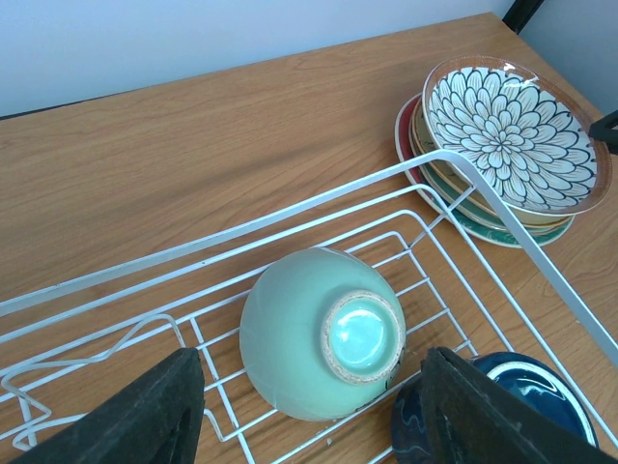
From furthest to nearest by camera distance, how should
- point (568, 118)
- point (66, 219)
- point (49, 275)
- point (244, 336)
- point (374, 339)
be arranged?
point (568, 118) → point (66, 219) → point (49, 275) → point (244, 336) → point (374, 339)

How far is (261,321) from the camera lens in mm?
236

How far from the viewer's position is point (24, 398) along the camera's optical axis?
0.768ft

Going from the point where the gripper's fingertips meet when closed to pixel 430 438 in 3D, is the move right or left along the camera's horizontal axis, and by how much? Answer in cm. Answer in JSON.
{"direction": "right", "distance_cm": 2.8}

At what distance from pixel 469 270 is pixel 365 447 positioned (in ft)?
0.636

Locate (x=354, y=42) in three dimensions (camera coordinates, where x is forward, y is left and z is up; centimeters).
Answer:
(50.3, -6.6, 25.5)

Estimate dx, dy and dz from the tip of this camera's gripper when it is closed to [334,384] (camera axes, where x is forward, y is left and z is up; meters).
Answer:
(0.121, -0.015, -0.052)

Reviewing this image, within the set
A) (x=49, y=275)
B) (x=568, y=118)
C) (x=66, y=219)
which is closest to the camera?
(x=49, y=275)

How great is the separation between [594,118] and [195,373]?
0.656 metres

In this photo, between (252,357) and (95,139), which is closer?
(252,357)

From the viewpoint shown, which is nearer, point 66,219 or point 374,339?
point 374,339

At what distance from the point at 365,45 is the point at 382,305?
406 millimetres

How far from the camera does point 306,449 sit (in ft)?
0.879

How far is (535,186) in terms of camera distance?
381mm

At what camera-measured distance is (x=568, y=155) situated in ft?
1.317

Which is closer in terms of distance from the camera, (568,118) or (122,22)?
(122,22)

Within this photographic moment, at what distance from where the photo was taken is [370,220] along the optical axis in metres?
0.373

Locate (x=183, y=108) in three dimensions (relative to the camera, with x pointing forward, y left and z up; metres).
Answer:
(0.391, 0.127, 0.129)

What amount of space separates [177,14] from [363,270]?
0.992 feet

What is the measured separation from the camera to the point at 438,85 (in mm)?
395

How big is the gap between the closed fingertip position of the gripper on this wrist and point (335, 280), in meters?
0.139

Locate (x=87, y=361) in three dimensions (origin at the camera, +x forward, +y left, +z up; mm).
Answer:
(263, 153, -90)

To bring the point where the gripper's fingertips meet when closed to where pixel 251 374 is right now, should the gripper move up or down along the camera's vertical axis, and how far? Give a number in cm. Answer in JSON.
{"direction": "down", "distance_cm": 5.7}

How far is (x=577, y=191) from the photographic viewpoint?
0.369 meters

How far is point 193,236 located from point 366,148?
0.210m

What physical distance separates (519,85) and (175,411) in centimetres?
48.6

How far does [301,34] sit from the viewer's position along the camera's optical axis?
17.92 inches
